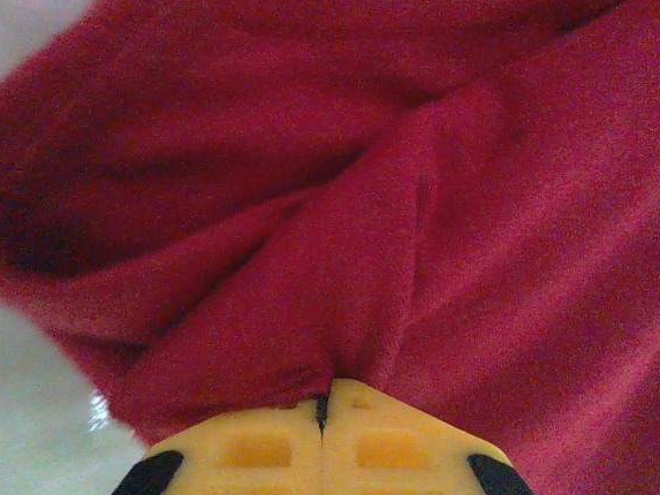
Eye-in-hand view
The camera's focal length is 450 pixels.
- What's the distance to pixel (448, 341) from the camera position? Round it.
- ~10 centimeters
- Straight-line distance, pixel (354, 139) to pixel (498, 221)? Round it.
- ~4 centimeters
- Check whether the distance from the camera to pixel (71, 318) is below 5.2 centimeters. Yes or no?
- no
